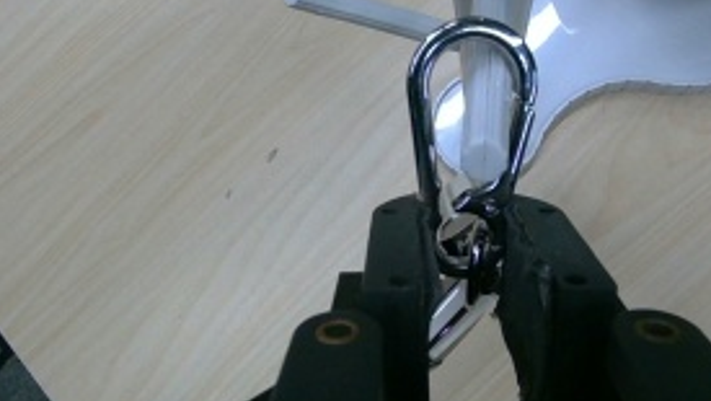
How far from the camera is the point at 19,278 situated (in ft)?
1.177

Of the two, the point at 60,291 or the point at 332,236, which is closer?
the point at 332,236

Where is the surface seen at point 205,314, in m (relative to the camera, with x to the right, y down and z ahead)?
(-0.083, 0.064, 0.327)

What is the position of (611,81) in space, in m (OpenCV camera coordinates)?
(0.133, -0.062, 0.277)

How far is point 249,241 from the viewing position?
325 mm

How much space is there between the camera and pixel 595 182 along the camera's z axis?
0.933 ft

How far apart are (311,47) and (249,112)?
0.052m

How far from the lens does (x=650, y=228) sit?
0.276 meters

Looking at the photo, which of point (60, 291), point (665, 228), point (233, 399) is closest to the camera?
point (665, 228)

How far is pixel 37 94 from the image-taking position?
0.365 meters

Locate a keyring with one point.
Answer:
[466, 241]

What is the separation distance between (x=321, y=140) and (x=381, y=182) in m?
0.042

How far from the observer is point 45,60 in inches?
14.43

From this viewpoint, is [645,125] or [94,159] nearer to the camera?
[645,125]

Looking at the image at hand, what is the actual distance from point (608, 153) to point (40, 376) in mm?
350

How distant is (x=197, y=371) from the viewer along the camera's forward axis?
32.5 cm

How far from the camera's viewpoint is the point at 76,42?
1.190ft

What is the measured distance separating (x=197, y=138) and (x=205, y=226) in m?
0.052
